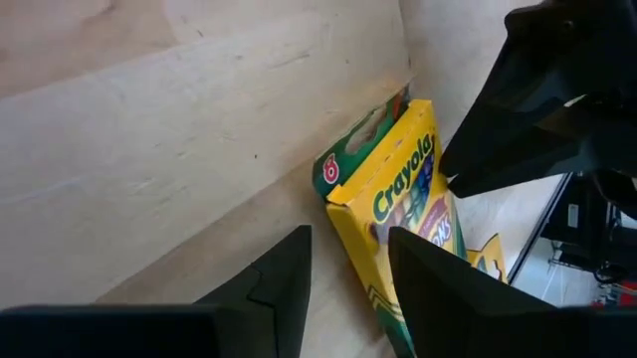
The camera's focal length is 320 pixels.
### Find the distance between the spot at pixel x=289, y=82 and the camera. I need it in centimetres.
9.8

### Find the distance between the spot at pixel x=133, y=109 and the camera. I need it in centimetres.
7.1

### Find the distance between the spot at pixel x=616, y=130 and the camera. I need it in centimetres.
12.6

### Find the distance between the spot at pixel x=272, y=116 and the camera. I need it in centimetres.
9.6

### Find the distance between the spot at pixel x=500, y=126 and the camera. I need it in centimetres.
13.1

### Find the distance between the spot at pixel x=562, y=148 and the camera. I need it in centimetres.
13.3

